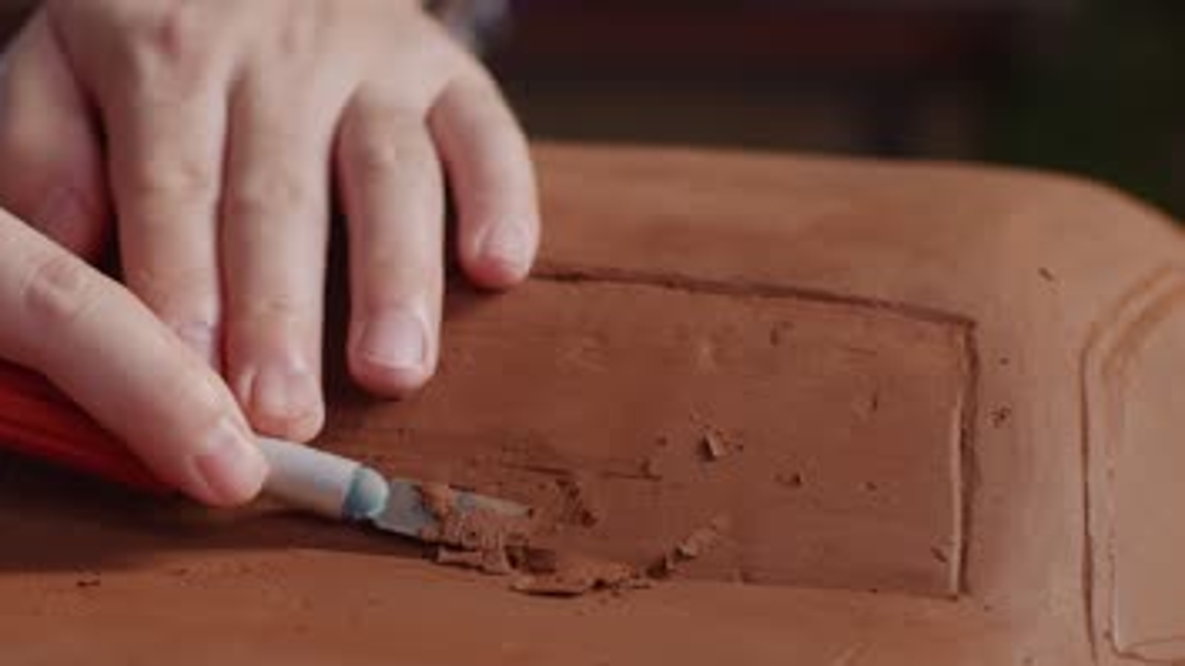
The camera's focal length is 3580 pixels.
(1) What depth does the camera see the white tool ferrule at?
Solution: around 709 mm
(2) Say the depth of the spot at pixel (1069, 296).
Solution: around 729 mm
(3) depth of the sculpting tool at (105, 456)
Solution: around 718 mm
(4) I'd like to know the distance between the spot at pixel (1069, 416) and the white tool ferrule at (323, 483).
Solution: around 147 mm
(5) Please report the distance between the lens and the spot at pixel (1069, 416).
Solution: around 702 mm
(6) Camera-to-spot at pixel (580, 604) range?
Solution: around 680 mm
